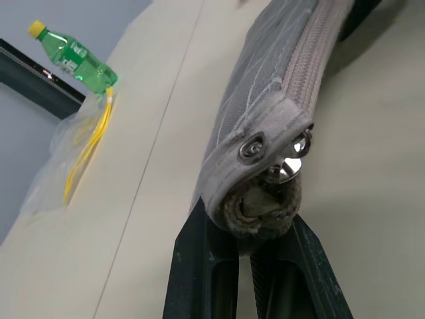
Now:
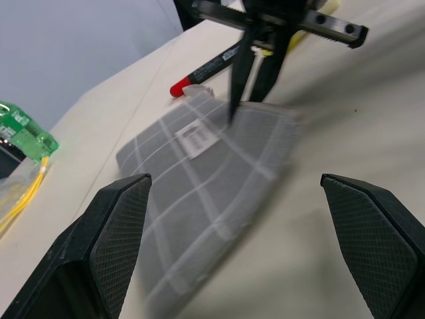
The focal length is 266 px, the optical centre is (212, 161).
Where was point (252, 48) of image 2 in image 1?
out of view
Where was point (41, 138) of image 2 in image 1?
[101, 70]
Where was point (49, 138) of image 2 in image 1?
[108, 70]
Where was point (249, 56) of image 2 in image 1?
out of view
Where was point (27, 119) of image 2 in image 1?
[85, 51]
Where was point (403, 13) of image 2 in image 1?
out of view
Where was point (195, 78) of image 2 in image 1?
out of view
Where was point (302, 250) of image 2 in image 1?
out of view
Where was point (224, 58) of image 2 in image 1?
out of view
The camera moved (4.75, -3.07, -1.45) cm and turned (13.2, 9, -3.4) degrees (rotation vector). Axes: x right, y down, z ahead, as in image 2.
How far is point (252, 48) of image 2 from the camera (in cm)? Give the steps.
In image 1: out of view, so can't triangulate
Depth by eye ≈ 19.0 cm
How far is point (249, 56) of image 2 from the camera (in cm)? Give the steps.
In image 1: out of view, so can't triangulate
Depth by eye ≈ 19.1 cm
